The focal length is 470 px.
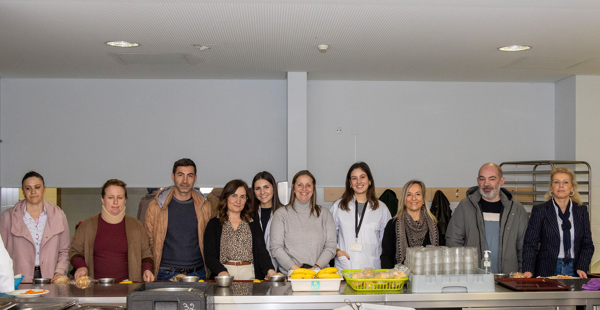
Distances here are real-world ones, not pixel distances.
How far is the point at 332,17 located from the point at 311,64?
138cm

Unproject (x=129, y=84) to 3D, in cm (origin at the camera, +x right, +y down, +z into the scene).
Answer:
(-198, -81, 543)

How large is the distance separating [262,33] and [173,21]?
70 cm

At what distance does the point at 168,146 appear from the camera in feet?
17.9

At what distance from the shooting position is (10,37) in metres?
3.78

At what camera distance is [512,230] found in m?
3.50

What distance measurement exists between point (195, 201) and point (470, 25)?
2.51 m

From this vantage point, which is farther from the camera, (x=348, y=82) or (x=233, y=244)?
(x=348, y=82)

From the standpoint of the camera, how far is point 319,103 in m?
5.54

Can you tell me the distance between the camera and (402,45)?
4066mm

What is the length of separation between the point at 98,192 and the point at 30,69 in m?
1.49

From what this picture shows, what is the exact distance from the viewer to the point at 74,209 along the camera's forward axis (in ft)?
17.3

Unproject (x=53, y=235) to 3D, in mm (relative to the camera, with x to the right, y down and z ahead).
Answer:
(-1869, 609, 3543)

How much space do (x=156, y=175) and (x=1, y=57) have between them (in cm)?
193

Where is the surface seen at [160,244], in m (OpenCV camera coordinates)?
(-1.06, 0.68, 3.55)

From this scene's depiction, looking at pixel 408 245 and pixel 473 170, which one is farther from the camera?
pixel 473 170

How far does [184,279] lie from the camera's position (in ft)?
8.25

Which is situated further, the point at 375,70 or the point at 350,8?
the point at 375,70

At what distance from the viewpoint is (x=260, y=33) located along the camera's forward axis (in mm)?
3727

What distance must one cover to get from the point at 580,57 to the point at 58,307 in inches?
185

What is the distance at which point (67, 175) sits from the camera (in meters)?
5.38
